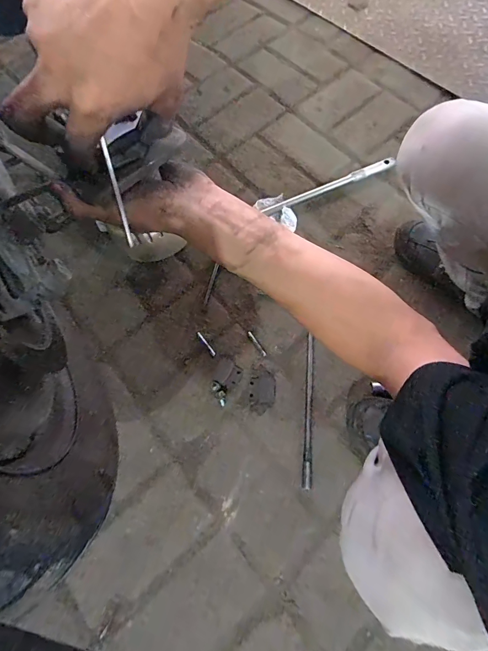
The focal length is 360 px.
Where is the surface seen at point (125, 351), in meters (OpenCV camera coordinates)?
(-0.205, 0.036, 0.650)

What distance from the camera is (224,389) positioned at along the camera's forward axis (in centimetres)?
61.2

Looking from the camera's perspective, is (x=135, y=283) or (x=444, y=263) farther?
(x=135, y=283)

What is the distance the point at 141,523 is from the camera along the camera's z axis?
578 mm

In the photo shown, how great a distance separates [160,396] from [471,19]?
1.18 metres

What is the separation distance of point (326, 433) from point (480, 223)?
1.281ft

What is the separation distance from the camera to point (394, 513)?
245mm

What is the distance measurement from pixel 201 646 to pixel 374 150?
88.5 cm

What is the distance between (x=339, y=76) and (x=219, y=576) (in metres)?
1.02

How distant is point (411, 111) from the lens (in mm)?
738

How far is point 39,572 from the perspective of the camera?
284 millimetres

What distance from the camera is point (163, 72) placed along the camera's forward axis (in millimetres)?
181

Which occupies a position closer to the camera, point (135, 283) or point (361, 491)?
point (361, 491)

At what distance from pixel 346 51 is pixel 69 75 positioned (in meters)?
0.93

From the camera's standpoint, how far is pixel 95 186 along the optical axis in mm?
246

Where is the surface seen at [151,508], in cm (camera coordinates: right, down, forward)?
(-13.3, 25.8, 58.0)

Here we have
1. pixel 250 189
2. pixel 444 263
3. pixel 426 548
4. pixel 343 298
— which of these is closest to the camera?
pixel 426 548

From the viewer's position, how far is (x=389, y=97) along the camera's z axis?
2.482 ft

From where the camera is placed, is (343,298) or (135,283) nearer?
(343,298)

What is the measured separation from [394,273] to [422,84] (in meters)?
0.51

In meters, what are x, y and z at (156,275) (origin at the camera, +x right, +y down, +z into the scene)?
(-0.167, -0.105, 0.686)

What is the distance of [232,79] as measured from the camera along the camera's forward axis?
797mm

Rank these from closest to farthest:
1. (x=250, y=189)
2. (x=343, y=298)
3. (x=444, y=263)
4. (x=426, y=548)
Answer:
(x=426, y=548) < (x=343, y=298) < (x=444, y=263) < (x=250, y=189)
